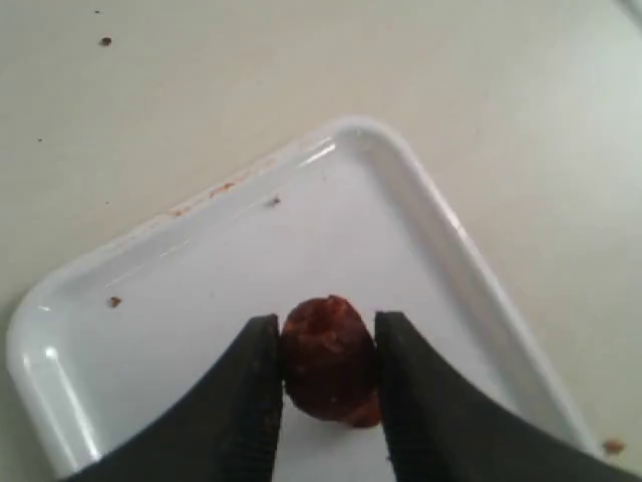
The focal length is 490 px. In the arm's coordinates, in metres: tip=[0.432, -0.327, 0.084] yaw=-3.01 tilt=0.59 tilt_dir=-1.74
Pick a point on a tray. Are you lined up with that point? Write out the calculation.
Tray: pixel (339, 215)
Going straight down, the gripper lands at: (325, 350)
Gap right in the picture ≈ 0.031 m
Gap up in the picture ≈ 0.058 m
Picture right, in the arm's axes = (cos(yaw), sin(yaw)) = (cos(-3.01), sin(-3.01)) = (-0.991, -0.131)
Picture up, in the arm's axes = (-sin(yaw), cos(yaw)) = (0.131, -0.991)
Move = gap right * picture right + gap up * picture up = 0.031 * (-0.991, -0.131) + 0.058 * (0.131, -0.991) = (-0.023, -0.062) m
Goal = tip + move = (0.432, -0.327) + (-0.023, -0.062) = (0.409, -0.389) m
Distance to move = sqrt((-0.023)^2 + (-0.062)^2) = 0.066 m
Lined up (within 0.02 m)? 0.066 >= 0.02, so no
